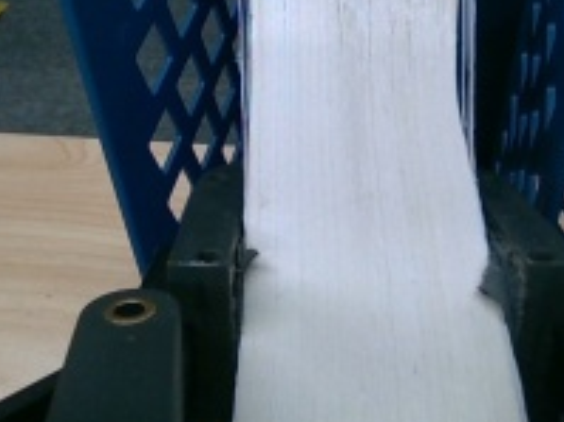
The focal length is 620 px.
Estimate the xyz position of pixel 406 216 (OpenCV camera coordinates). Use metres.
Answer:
(0.017, 0.001, 0.082)

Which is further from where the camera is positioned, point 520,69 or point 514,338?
point 520,69

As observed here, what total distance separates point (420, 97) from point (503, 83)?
13.5cm

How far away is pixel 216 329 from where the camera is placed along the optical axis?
0.076 meters

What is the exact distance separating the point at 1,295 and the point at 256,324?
0.343 meters

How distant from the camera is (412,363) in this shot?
7.4 cm

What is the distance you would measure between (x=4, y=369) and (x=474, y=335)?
0.338 meters

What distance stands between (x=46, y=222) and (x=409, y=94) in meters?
0.355

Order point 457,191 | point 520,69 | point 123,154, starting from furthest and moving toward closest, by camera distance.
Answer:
point 520,69 → point 123,154 → point 457,191

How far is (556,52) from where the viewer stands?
0.110 m

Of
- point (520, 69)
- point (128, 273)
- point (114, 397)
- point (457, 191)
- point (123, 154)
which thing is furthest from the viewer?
point (128, 273)

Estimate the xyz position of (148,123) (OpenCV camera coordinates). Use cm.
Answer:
(-2.9, -1.9, 13.2)

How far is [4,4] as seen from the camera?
149.4 centimetres

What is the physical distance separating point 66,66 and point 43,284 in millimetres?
1086

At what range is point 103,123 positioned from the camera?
116 millimetres

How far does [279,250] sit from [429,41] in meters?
0.039

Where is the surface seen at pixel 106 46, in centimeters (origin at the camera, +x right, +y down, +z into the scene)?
(-3.3, -3.1, 11.3)

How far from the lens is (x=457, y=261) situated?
0.078 metres

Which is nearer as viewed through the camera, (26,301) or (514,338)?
(514,338)

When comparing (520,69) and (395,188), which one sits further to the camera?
(520,69)

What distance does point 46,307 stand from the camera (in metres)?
0.368

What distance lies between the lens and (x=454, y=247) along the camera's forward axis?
7.9cm

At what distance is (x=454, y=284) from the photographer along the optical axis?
77mm
